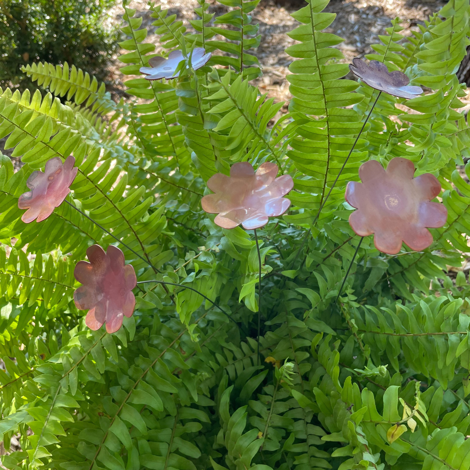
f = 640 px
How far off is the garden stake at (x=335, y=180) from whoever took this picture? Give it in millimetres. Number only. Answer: 631
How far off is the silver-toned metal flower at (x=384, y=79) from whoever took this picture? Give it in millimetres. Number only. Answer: 601
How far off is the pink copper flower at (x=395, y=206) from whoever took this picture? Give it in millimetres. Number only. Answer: 541
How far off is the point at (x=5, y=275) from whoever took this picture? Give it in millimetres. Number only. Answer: 728
